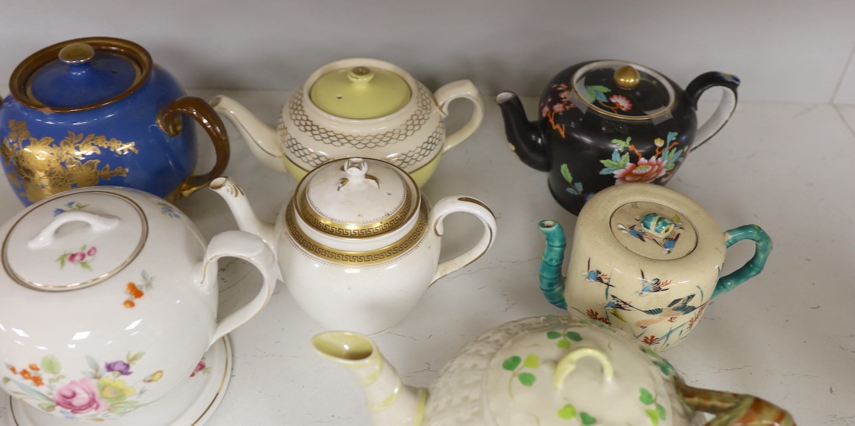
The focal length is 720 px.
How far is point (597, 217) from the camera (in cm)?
59.8
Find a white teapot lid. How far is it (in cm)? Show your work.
Pixel: (356, 198)
Endpoints: (296, 199), (418, 196)
Span in the image = sqrt((418 - 296)^2 + (199 - 196)^2) = 122 px
Actual span: about 9.8 cm
Depth = focal length * actual span / span in the image = 720 * 9.8 / 122 = 57.8 cm
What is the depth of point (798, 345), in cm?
65.6
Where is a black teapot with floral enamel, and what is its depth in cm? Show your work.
Pixel: (612, 126)
Endpoints: (511, 145), (735, 104)
Span in the image = sqrt((735 - 511)^2 + (145 - 104)^2) = 228 px
Actual span: about 21.8 cm
Depth = focal length * actual span / span in the image = 720 * 21.8 / 228 = 68.8 cm
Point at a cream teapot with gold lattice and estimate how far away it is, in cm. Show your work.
Pixel: (356, 120)
Endpoints: (226, 117), (482, 112)
Span in the image = sqrt((482 - 226)^2 + (117 - 112)^2) = 256 px
Actual span: about 24.9 cm
Depth = focal length * actual span / span in the image = 720 * 24.9 / 256 = 70.0 cm
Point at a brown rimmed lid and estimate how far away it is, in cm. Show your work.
Pixel: (81, 74)
Endpoints: (10, 88), (151, 62)
Span in the image = sqrt((151 - 10)^2 + (88 - 62)^2) = 143 px
Actual span: about 13.1 cm
Depth = focal length * actual span / span in the image = 720 * 13.1 / 143 = 66.0 cm
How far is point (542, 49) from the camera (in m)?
0.863
